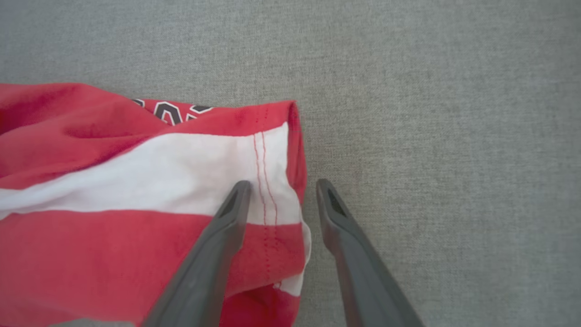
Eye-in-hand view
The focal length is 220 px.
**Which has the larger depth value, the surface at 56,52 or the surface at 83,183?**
The surface at 56,52, it's more distant.

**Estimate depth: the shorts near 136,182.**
That's 10.3 cm.

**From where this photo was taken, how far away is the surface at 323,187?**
The camera is 9.7 cm from the surface at 323,187.

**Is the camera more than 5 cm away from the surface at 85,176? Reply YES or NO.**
YES

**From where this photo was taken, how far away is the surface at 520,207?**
The surface at 520,207 sits about 10.0 cm away.

